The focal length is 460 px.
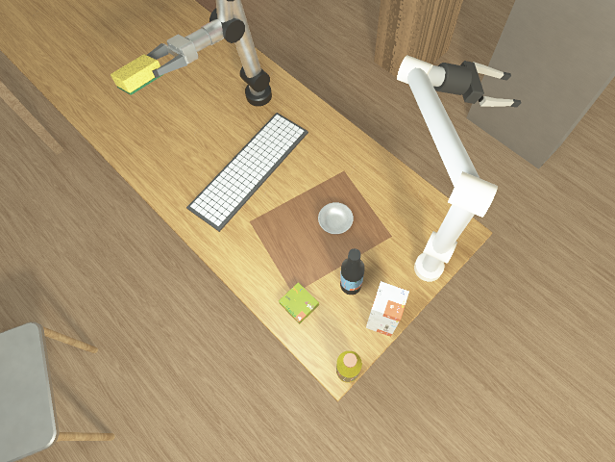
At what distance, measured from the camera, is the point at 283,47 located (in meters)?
2.784

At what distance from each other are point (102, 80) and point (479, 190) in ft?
4.593

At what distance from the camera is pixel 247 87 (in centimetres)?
154.5

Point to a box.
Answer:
[299, 303]

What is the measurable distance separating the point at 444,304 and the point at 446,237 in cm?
119.7

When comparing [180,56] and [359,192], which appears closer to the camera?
[180,56]

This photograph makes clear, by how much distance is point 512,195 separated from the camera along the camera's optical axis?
2303 millimetres

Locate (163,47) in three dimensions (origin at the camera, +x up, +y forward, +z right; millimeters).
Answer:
(482, 1229, -378)

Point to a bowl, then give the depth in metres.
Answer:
(335, 218), 1.365 metres

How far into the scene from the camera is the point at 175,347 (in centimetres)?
207.8

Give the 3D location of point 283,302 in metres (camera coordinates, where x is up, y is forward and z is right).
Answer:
(-0.193, 1.244, -0.063)

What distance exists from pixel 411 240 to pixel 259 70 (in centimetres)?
70.2

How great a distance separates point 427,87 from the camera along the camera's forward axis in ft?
3.287

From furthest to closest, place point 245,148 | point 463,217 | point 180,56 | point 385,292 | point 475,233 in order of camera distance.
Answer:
point 245,148 → point 475,233 → point 180,56 → point 385,292 → point 463,217

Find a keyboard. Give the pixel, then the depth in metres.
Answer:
(247, 171), 1.431 metres

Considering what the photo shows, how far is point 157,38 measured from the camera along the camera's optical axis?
5.589 feet

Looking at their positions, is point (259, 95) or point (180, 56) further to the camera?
point (259, 95)

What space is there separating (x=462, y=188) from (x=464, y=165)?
0.214 ft

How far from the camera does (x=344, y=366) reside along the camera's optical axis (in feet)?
3.437

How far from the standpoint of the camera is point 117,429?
6.403 feet
